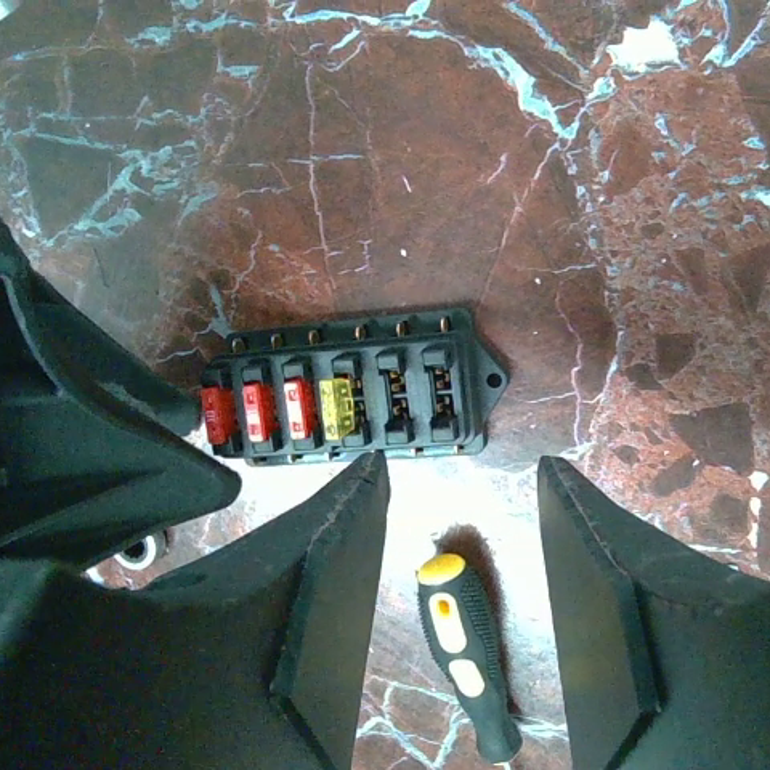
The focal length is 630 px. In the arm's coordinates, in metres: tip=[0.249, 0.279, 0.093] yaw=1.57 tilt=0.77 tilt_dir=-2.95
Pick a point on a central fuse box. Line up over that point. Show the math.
Central fuse box: pixel (406, 385)
Going straight down, the gripper lands at: (486, 418)
Offset right in the picture ≈ -0.024 m
Offset up in the picture ≈ 0.012 m
Picture right, in the arm's axes = (cos(yaw), sin(yaw)) = (cos(1.57), sin(1.57)) = (0.001, 1.000)
Picture up, in the arm's axes = (-sin(yaw), cos(yaw)) = (-1.000, 0.001)
Move = offset right × picture right + offset up × picture up = -0.024 × (0.001, 1.000) + 0.012 × (-1.000, 0.001) = (-0.012, -0.024) m
Target = tip + move = (0.249, 0.279) + (-0.012, -0.024) = (0.237, 0.255) m
Length of the move = √((-0.012)² + (-0.024)²) = 0.027 m
Lined up before moving (within 0.02 m)? 0.027 ≥ 0.02, so no
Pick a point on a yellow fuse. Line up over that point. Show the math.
Yellow fuse: pixel (336, 392)
Going straight down, the gripper lands at: (486, 418)
Offset right in the picture ≈ -0.045 m
Offset up in the picture ≈ 0.011 m
Picture right, in the arm's axes = (cos(yaw), sin(yaw)) = (cos(1.57), sin(1.57)) = (0.001, 1.000)
Picture up, in the arm's axes = (-sin(yaw), cos(yaw)) = (-1.000, 0.001)
Move = offset right × picture right + offset up × picture up = -0.045 × (0.001, 1.000) + 0.011 × (-1.000, 0.001) = (-0.011, -0.045) m
Target = tip + move = (0.249, 0.279) + (-0.011, -0.045) = (0.238, 0.234) m
Length of the move = √((-0.011)² + (-0.045)²) = 0.046 m
Lined up before moving (within 0.02 m)? 0.046 ≥ 0.02, so no
